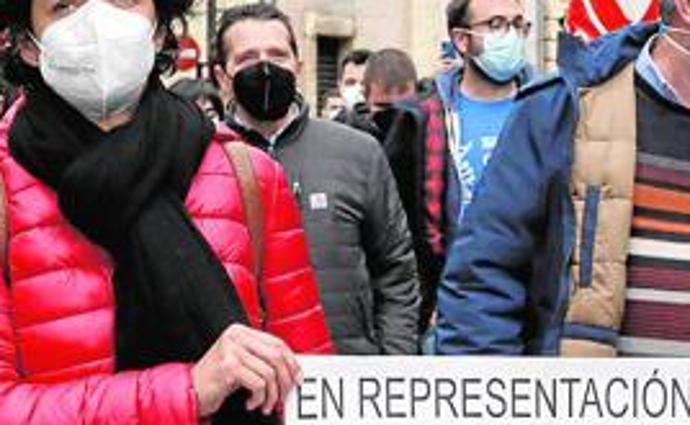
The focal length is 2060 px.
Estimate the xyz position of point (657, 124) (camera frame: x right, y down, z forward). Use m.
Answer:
(0.63, -0.18, 4.11)

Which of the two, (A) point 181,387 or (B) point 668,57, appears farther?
(B) point 668,57

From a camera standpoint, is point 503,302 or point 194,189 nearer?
point 194,189

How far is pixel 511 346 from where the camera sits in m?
4.08

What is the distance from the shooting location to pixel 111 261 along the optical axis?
2934 millimetres

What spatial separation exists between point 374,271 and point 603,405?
122 inches

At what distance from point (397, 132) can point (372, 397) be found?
4318 mm

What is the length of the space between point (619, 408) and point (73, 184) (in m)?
0.94

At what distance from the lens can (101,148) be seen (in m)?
2.93

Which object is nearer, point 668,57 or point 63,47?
point 63,47

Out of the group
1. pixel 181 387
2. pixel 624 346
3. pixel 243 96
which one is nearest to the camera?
pixel 181 387

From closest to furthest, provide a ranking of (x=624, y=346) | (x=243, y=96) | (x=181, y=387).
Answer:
(x=181, y=387), (x=624, y=346), (x=243, y=96)

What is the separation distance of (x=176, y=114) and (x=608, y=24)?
4.62 metres

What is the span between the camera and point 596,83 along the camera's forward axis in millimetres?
4132

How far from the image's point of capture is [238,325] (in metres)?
2.85

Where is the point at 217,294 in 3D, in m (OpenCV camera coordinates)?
(-0.18, 0.12, 2.90)

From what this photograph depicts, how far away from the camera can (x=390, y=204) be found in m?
6.25

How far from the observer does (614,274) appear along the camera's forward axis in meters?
3.98

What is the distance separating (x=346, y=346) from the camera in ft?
20.5

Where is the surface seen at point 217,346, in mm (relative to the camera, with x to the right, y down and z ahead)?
(-173, 182, 2811)

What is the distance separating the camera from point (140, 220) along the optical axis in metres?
2.89

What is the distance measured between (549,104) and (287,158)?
6.78 ft

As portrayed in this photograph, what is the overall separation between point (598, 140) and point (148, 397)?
1540 mm
